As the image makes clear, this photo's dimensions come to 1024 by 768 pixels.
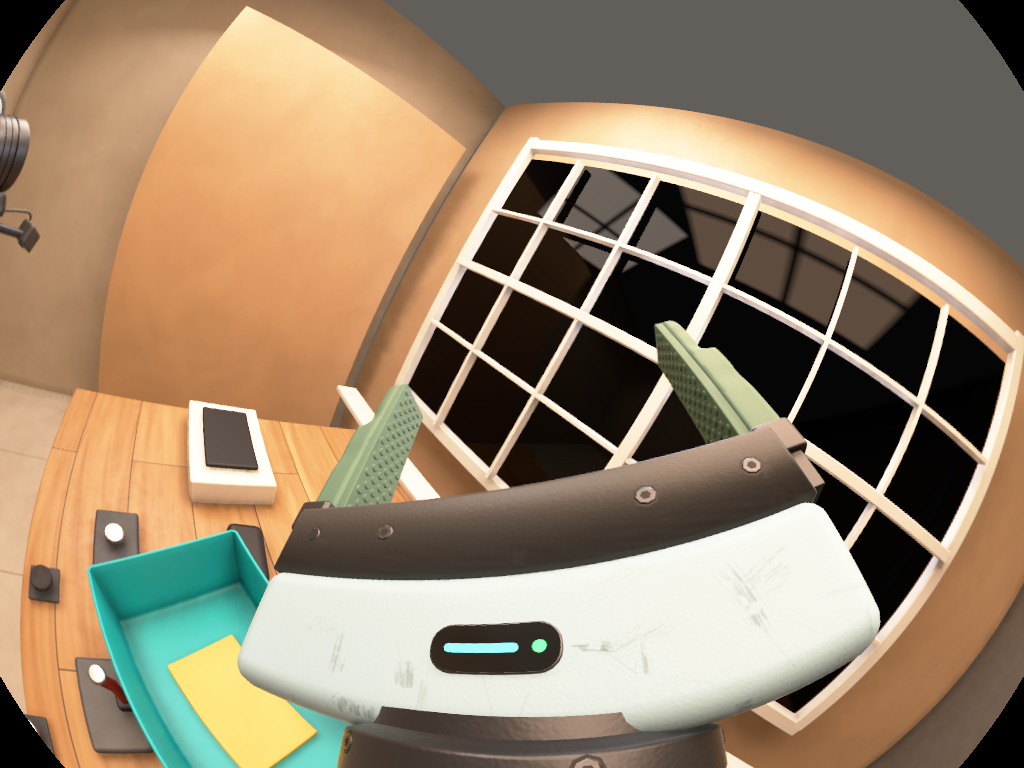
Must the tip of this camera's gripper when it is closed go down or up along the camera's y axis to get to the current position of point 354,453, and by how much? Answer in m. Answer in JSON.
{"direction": "down", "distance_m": 0.029}

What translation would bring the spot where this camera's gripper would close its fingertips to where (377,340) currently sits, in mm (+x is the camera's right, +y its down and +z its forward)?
(-799, -251, 1825)

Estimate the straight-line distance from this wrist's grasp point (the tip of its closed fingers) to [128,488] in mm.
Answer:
776

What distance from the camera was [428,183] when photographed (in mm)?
1525

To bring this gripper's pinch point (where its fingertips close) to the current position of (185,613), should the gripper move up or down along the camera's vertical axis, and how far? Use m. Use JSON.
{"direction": "down", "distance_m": 0.330}

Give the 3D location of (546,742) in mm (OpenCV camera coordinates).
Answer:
(4, 38, 24)

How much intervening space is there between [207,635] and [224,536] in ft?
0.517

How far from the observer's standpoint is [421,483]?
0.982 m

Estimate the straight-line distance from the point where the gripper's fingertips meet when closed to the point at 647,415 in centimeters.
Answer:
76.6

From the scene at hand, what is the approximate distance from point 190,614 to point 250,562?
0.159m

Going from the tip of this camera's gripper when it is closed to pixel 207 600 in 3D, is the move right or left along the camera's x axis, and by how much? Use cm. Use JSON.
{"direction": "left", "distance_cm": 45.8}

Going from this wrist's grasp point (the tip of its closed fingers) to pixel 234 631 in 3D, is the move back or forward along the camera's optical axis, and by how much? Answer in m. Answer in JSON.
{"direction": "forward", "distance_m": 0.150}

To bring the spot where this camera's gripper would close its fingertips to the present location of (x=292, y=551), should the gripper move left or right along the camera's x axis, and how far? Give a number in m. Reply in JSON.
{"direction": "left", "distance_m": 0.058}

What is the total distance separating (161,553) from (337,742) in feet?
1.048

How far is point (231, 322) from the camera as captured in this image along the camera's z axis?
1.195m

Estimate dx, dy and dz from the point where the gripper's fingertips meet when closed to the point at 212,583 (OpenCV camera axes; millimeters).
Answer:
(-451, 300, 180)

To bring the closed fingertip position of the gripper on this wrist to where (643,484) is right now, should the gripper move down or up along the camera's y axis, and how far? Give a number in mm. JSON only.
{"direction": "down", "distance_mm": 22}

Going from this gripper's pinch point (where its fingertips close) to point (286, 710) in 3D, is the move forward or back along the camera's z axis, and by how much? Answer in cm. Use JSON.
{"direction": "forward", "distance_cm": 8.6}

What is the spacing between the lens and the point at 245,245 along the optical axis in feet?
3.580

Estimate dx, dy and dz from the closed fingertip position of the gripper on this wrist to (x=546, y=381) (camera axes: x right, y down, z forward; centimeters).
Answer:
(9.4, -0.3, 89.7)
